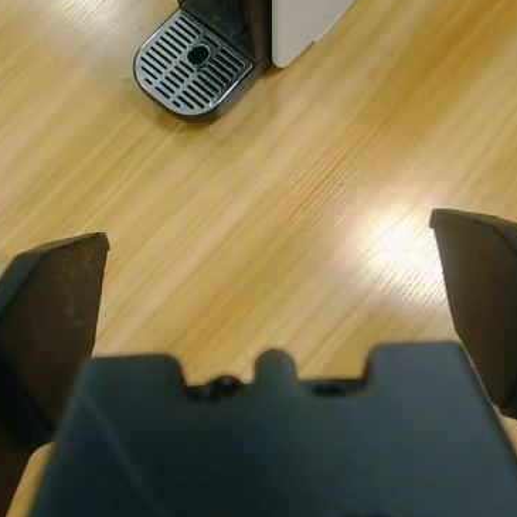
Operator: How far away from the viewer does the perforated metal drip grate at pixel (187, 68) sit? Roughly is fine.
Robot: Roughly 343mm.
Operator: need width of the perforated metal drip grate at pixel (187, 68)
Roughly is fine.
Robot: Roughly 82mm.
